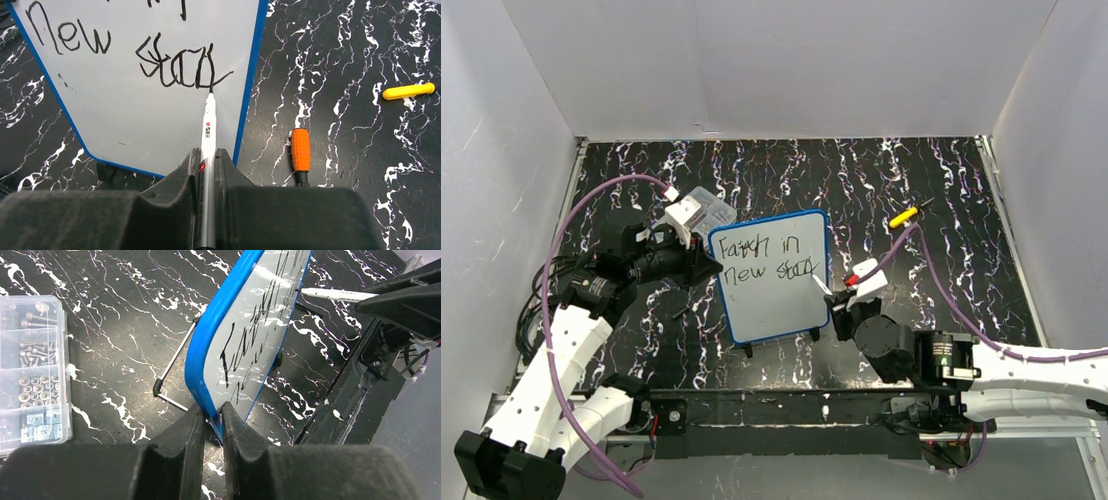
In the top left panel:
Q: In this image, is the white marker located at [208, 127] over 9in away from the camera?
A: no
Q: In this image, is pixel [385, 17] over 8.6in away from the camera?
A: yes
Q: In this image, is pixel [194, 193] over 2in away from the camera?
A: yes
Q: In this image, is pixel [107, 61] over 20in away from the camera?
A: no
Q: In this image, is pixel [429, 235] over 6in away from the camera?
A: yes
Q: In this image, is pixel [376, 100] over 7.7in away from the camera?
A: yes
